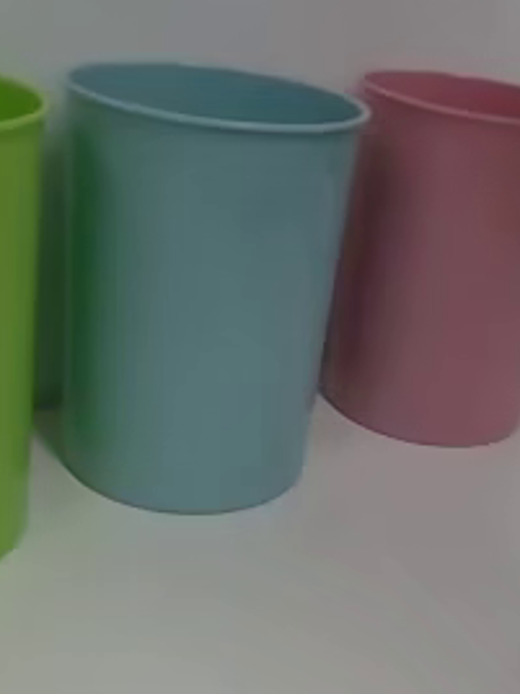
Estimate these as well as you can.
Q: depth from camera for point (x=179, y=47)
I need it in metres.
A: 0.595 m.
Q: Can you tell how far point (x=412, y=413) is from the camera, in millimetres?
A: 634 mm.
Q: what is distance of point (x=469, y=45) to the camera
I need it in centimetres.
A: 70.2 cm.
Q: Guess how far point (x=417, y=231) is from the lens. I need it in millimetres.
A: 584 mm.
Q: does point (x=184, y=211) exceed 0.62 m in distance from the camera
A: No.
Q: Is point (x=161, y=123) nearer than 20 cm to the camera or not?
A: No.
